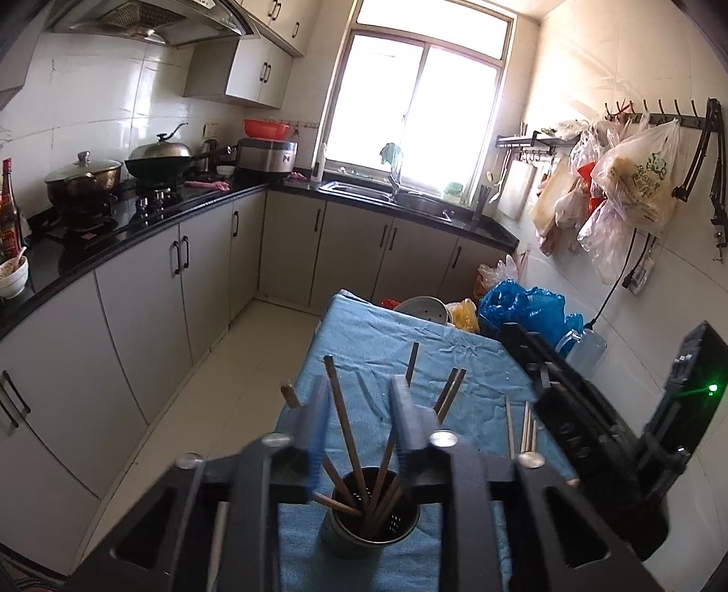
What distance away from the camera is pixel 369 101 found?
1764mm

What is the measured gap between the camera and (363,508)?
0.224m

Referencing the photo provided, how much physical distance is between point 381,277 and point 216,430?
1.177m

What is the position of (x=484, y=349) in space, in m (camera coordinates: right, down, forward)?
(0.292, 0.127, 0.652)

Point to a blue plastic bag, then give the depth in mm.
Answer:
(528,305), 862 mm

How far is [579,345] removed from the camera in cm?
55.6

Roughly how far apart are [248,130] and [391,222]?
112.9 centimetres

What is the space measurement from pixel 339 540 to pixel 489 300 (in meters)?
0.975

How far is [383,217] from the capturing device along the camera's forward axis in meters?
1.510

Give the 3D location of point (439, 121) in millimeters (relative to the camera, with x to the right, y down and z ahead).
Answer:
(535, -1243, 1753)

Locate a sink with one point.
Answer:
(363, 188)

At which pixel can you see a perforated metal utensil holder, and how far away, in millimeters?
[350, 536], 176 millimeters

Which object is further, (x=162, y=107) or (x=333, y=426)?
(x=162, y=107)

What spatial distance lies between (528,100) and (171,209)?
2179 millimetres

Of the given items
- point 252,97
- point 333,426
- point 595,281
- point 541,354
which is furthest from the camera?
point 252,97

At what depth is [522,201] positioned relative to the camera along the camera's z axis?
4.699ft

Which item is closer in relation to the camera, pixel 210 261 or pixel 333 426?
pixel 333 426

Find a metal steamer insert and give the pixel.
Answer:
[422,311]

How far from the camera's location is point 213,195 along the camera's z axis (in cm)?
106.6

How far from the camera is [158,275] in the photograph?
79.3 centimetres

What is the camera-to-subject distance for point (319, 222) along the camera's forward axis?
1.564 meters

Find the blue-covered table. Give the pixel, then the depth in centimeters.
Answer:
(372,332), 60.4 centimeters
